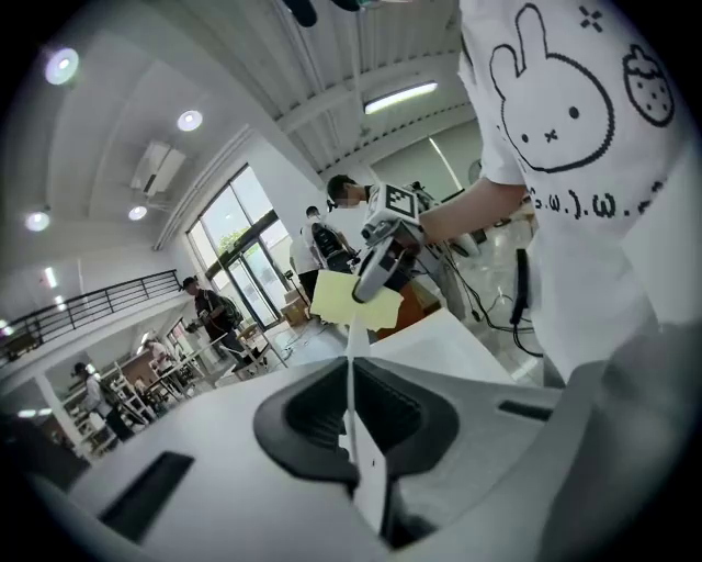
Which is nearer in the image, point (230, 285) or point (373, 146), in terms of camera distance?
point (373, 146)

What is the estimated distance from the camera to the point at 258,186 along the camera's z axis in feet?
12.669

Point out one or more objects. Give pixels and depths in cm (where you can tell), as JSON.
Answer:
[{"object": "cloth", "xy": [333, 298], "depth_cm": 23.2}, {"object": "thin white plate", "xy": [359, 338]}]

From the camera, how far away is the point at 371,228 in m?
0.264

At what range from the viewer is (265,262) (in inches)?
172.89

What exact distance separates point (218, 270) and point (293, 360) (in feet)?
14.101

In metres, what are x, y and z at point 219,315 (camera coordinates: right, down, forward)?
(-1.659, 0.491, 1.801)

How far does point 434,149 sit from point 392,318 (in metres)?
4.737

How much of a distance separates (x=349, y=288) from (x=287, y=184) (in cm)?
417.3

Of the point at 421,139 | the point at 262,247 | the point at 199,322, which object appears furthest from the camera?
the point at 262,247

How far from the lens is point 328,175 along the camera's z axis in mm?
3367

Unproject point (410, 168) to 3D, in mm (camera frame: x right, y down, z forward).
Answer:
(1447, -2542, 3316)

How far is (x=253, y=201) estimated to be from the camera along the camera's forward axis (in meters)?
3.968

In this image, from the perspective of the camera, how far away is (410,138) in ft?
10.009

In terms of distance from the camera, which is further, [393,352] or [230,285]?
[230,285]

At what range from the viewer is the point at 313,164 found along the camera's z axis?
9.362 feet

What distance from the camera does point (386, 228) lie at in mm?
235

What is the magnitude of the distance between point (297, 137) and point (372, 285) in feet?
9.163
